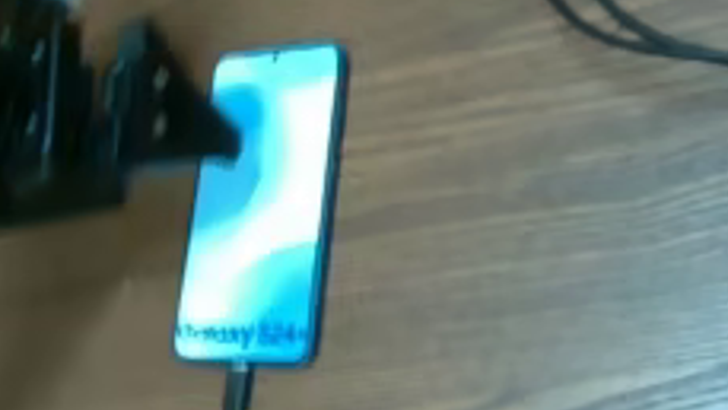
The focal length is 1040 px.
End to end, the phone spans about 6.1 in.
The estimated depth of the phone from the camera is 19.2 in.
